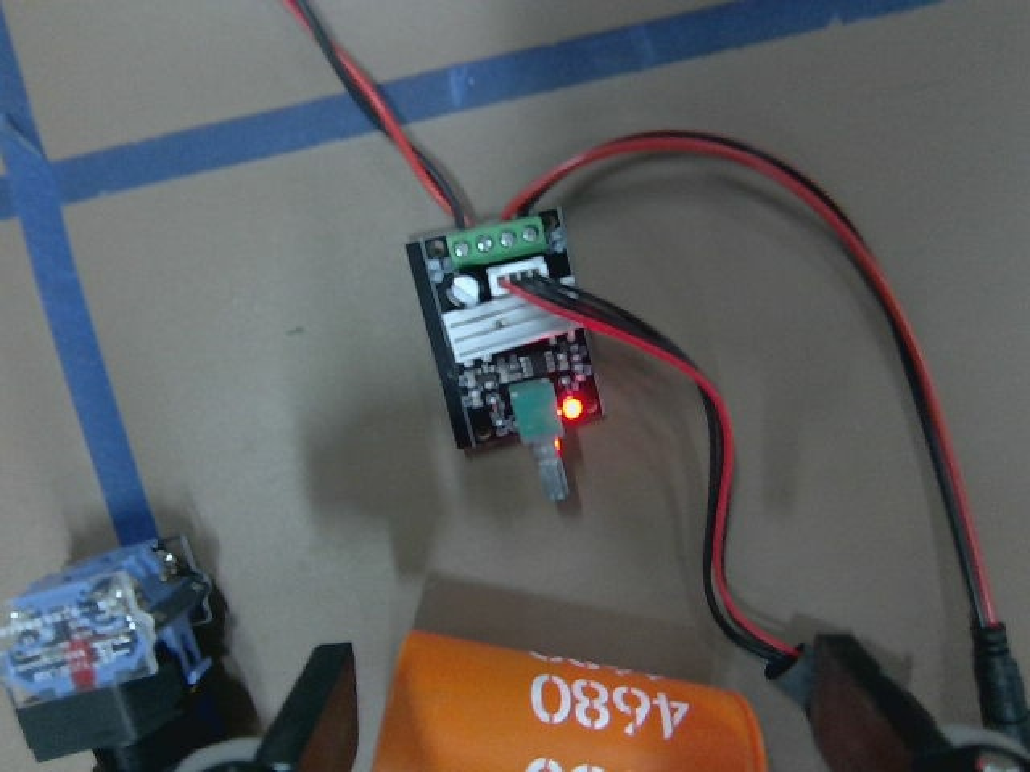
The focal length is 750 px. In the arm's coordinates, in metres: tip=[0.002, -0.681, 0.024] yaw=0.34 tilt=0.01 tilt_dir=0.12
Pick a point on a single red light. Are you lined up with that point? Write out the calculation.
Single red light: at (567, 410)
Spot straight below the gripper: (568, 606)
Gap right in the image ~ 0.001 m
Gap up in the image ~ 0.050 m
Image right, in the arm's axes = (cos(yaw), sin(yaw)) = (cos(0.34), sin(0.34)) = (0.943, 0.333)
Image up, in the arm's axes = (-sin(yaw), cos(yaw)) = (-0.333, 0.943)
Move = gap right * image right + gap up * image up = 0.001 * (0.943, 0.333) + 0.050 * (-0.333, 0.943) = (-0.016, 0.047) m
New position = tip + move = (0.002, -0.681) + (-0.016, 0.047) = (-0.014, -0.634) m
Distance to move = sqrt((-0.016)**2 + 0.047**2) = 0.050 m
Lined up (within 0.02 m)? 0.050 >= 0.02, so no
